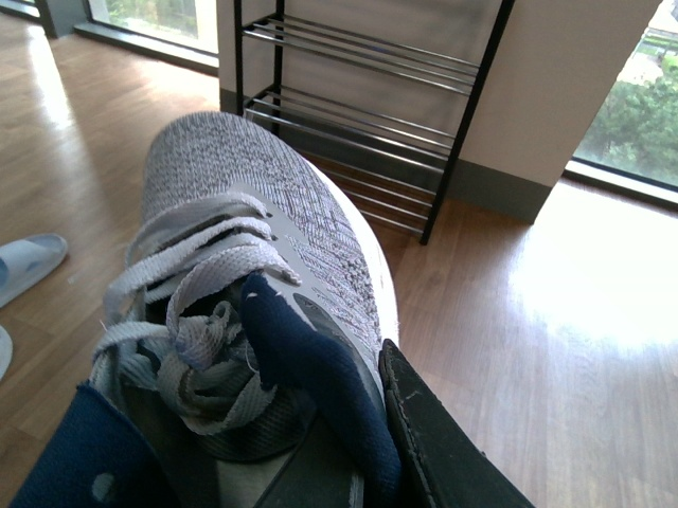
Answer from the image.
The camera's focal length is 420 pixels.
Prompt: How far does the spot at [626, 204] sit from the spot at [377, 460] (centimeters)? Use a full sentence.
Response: The real-world distance between the spot at [377, 460] and the spot at [626, 204] is approximately 155.8 centimeters.

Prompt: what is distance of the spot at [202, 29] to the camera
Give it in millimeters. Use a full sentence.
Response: The spot at [202, 29] lies at roughly 1668 millimeters from the camera.

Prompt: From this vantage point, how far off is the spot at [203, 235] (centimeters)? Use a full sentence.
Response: The spot at [203, 235] has a depth from the camera of 11.5 centimeters.

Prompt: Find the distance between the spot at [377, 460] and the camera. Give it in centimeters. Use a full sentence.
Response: In camera coordinates, the spot at [377, 460] has a depth of 6.3 centimeters.

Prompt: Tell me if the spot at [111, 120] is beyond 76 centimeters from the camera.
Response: yes

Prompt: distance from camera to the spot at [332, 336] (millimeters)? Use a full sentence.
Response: The spot at [332, 336] sits 84 millimeters from the camera.

